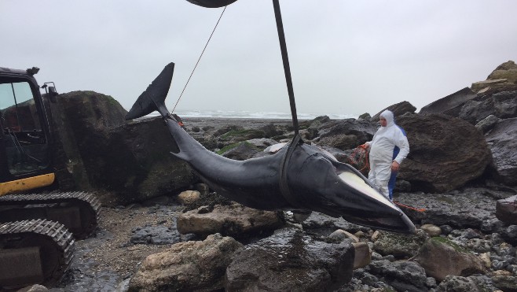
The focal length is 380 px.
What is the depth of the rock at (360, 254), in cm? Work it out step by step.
Opposite edges: (361, 242), (361, 268)
True size ≈ 31.0 cm
Size in pixels = 268 - 242 = 26 px
Depth = focal length * true size / size in pixels = 380 * 31.0 / 26 = 453.1 cm
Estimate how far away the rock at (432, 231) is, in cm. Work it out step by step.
Opposite edges: (420, 226), (441, 233)
True size ≈ 33.9 cm
Size in pixels = sqrt((441 - 420)^2 + (233 - 226)^2) = 22 px
Depth = focal length * true size / size in pixels = 380 * 33.9 / 22 = 585.5 cm
